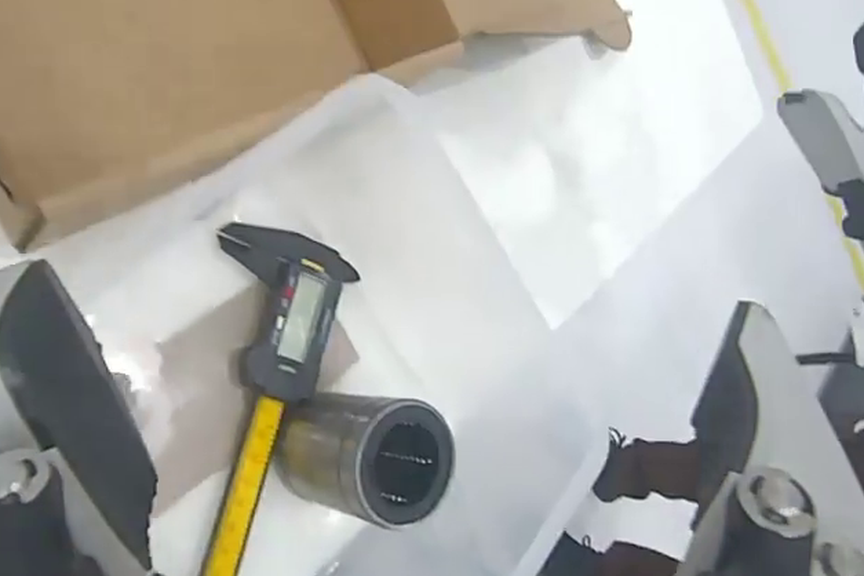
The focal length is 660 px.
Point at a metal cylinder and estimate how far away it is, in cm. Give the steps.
Location: (378, 462)
Edges: (283, 430), (449, 477)
Size in the image = √((449 − 283)² + (477 − 430)²) = 173 px
Actual size ≈ 7.4 cm
Distance from the camera = focal length × actual size ÷ size in the image = 660 × 7.4 ÷ 173 = 28.2 cm
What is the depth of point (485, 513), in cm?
30.0
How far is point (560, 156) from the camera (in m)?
0.456
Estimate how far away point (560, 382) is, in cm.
29.1
